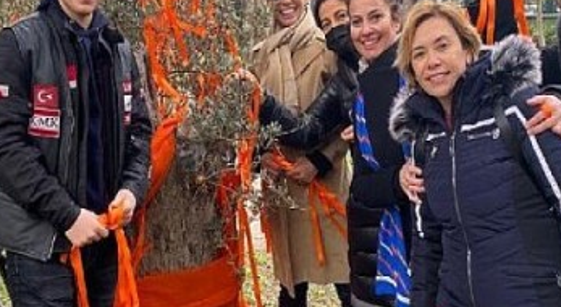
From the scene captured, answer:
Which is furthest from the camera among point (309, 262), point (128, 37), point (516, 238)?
point (309, 262)

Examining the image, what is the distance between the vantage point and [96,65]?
119 inches

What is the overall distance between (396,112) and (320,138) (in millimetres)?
873

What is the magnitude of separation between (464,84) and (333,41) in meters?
1.17

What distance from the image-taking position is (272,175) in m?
3.92

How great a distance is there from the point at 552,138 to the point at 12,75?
1.53 meters

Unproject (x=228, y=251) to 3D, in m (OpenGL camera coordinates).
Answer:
(-0.20, -0.38, -3.79)

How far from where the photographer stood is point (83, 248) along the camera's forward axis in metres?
3.03

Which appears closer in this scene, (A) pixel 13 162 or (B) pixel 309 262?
(A) pixel 13 162

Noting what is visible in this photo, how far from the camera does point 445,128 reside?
111 inches

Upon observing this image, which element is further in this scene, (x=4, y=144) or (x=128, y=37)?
(x=128, y=37)

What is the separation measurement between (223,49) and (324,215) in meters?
0.88

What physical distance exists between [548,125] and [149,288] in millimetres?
1658

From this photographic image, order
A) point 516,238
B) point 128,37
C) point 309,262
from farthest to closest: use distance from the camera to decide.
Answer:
point 309,262 > point 128,37 > point 516,238

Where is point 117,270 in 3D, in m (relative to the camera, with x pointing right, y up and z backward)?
(-0.54, -0.39, -3.24)

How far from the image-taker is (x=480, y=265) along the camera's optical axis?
2.71 metres

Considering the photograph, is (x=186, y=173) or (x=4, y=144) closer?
(x=4, y=144)

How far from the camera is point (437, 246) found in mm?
2935

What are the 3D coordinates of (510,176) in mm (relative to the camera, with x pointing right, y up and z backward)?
(609, -62, -2651)

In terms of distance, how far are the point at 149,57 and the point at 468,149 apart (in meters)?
1.28

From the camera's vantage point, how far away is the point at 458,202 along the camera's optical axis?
2740 mm

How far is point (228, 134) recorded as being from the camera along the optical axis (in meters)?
3.46

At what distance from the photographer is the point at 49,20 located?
2946 millimetres
